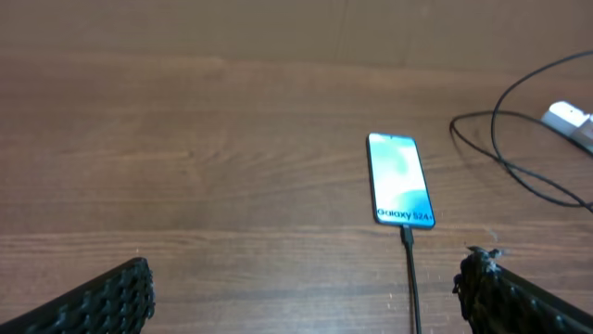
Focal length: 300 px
How far is the phone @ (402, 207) displaced sideways from the gripper fingers? Answer: 13.5 cm to the right
Looking at this photo, what's the depth of the phone? Answer: approx. 38.5 cm
